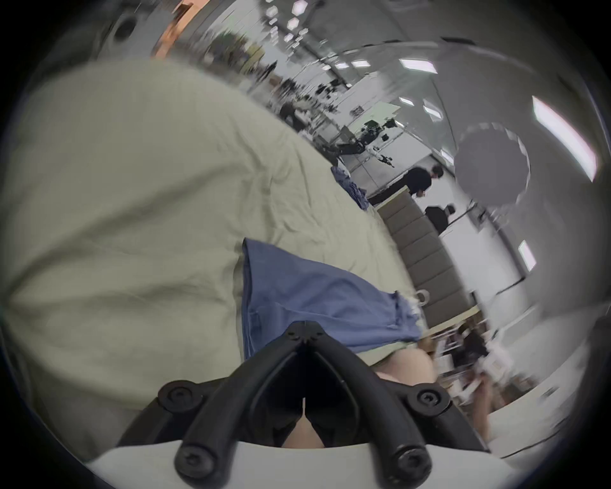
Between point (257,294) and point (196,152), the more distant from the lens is point (196,152).
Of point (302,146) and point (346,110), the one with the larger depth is point (346,110).
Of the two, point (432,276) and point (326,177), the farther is point (432,276).
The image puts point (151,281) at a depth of 0.104 m.
